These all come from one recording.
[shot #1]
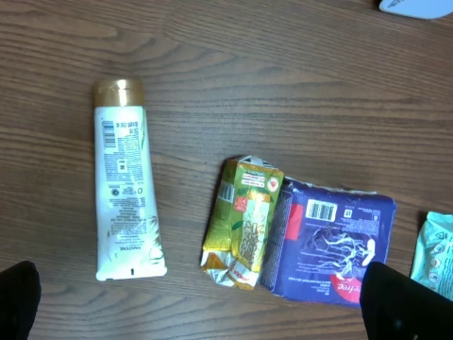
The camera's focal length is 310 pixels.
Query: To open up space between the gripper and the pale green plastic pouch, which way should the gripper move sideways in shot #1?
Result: Left
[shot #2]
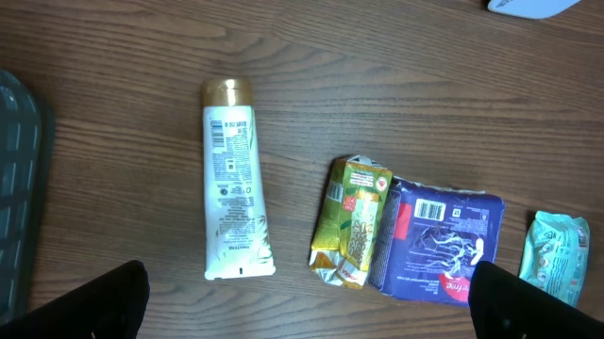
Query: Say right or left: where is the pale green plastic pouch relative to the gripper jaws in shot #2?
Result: Right
